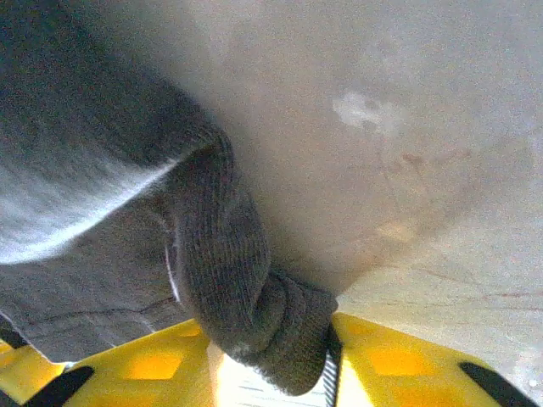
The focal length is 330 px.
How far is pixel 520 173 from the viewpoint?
48mm

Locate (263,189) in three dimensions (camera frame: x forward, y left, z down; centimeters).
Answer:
(6.4, 0.1, -0.3)

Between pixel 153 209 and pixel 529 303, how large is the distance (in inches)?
3.24

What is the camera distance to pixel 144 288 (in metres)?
0.098

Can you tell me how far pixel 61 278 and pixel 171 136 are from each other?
3.06 inches

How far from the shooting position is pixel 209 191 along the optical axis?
0.062m

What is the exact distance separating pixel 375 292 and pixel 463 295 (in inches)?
0.75

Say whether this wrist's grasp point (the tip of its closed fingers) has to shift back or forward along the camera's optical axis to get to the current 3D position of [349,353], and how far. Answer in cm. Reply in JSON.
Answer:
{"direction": "back", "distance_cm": 2.4}

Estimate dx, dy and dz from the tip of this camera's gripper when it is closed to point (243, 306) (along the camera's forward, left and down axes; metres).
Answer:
(-0.020, 0.007, -0.013)

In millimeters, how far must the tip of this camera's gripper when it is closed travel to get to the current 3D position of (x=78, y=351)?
95

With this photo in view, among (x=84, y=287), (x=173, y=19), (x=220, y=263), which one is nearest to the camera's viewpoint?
(x=173, y=19)

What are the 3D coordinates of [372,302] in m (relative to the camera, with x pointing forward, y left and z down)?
(0.086, -0.027, 0.025)

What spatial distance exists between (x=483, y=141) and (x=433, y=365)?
0.044 meters

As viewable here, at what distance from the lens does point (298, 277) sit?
0.282ft

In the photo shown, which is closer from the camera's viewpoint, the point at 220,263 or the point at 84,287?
the point at 220,263

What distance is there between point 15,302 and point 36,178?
0.086 m

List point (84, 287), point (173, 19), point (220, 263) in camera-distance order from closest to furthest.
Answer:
point (173, 19)
point (220, 263)
point (84, 287)

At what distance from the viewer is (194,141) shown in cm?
5.5

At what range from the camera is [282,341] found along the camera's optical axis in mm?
80

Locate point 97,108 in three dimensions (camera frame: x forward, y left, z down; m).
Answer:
(0.055, 0.028, -0.016)

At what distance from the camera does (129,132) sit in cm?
5.6

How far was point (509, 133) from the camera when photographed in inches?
1.71

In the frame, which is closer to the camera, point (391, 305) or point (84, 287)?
point (391, 305)

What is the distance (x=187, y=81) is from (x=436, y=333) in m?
0.088

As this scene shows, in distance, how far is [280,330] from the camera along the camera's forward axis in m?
0.081

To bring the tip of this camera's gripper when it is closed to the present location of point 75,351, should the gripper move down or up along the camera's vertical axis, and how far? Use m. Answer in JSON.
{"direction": "down", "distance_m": 0.026}

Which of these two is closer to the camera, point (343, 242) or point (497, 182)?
point (497, 182)
